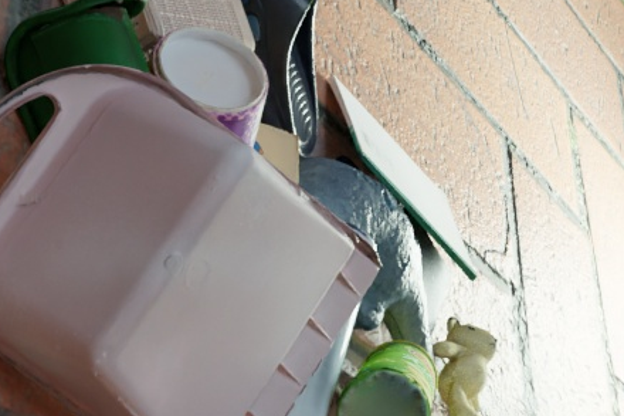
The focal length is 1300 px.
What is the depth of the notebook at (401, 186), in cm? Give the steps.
Opposite edges: (330, 76), (474, 278)
True size ≈ 25.4 cm
Apparent size = √((474 − 330)² + (278 − 76)²) = 248 px
Depth = focal length × true size ÷ apparent size = 1300 × 25.4 ÷ 248 = 133.1 cm
